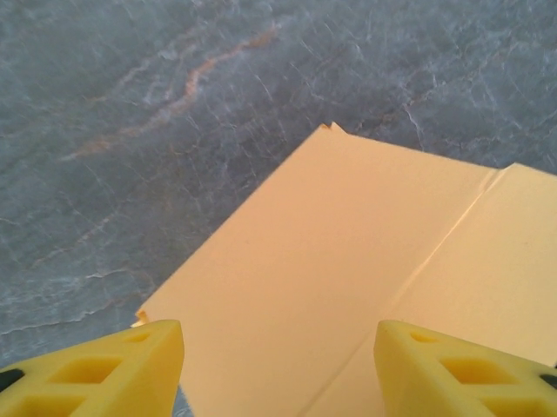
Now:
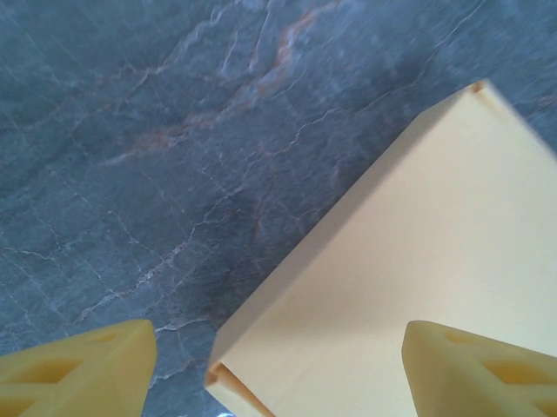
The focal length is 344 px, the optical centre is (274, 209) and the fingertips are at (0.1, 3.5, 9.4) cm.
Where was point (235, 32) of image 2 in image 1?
[157, 74]
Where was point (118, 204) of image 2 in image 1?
[67, 187]
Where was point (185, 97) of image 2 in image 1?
[120, 116]
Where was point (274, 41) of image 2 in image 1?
[184, 79]
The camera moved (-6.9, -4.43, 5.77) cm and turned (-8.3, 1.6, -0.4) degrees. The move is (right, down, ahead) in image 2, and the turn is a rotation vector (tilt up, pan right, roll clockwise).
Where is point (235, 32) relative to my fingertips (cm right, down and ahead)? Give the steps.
In image 1: (157, 74)
Lens distortion: small
With the camera's turn undone = (157, 74) rotated by (8.3, -1.6, 0.4) degrees = (138, 10)
Disparity in x = 138 - 235 = -97 px
Pixels from centre = 138 - 274 = -136 px
Depth = (focal length · move right - pixels from centre · move ahead) / disparity = (344 · (-6.9) - (-136) · 5.77) / (-97) = (-2373.6 - (-784.72)) / (-97) = -1588.88 / (-97) = 16.4 cm
Right of the camera = (x - centre x) · depth / focal length = (235 - 274) · 16.4 / 344 = -1.9 cm
Down from the camera = (y - centre y) · depth / focal length = (32 - 209) · 16.4 / 344 = -8.4 cm
From the fingertips = (right, down, depth) - fingertips = (-1.9, -8.4, 16.4) - (0.1, 3.5, 9.4) = (-2.0, -11.9, 7.0) cm
Between the fingers? no
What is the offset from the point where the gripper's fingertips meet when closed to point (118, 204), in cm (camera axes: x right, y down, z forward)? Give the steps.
In image 1: (67, 187)
Lens distortion: small
With the camera's turn undone = (67, 187) rotated by (8.3, -1.6, 0.4) degrees = (50, 134)
Disparity in y = 134 - 204 = -70 px
Pixels from centre = 134 - 209 = -75 px
Depth = (focal length · move down - pixels from centre · move ahead) / disparity = (344 · (-4.43) - (-75) · 5.77) / (-70) = (-1523.92 - (-432.75)) / (-70) = -1091.17 / (-70) = 15.6 cm
Right of the camera = (x - centre x) · depth / focal length = (118 - 274) · 15.6 / 344 = -7.1 cm
Down from the camera = (y - centre y) · depth / focal length = (204 - 209) · 15.6 / 344 = -0.2 cm
From the fingertips = (right, down, depth) - fingertips = (-7.1, -0.2, 15.6) - (0.1, 3.5, 9.4) = (-7.2, -3.7, 6.2) cm
Between the fingers? no
